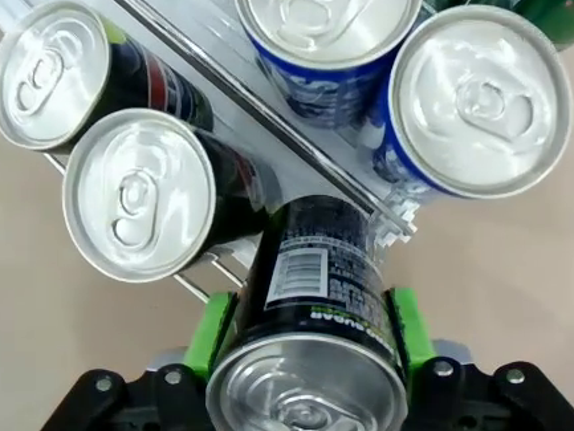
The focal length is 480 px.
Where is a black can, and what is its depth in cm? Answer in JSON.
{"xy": [306, 389], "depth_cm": 10.2}
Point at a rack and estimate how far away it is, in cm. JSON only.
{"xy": [318, 161], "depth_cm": 25.7}
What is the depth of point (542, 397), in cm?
9.0
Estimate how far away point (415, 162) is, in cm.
11.8
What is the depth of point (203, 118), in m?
0.23
